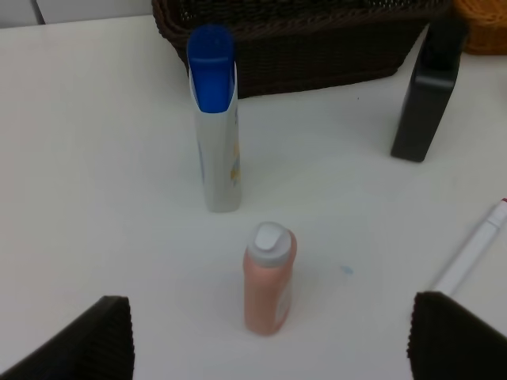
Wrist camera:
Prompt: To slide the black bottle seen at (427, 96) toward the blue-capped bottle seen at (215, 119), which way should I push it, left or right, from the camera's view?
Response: Left.

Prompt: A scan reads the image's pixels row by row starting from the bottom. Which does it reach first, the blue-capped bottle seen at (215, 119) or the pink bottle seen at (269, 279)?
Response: The pink bottle.

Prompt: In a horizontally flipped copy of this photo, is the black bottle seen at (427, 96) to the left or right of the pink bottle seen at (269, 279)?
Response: Left.

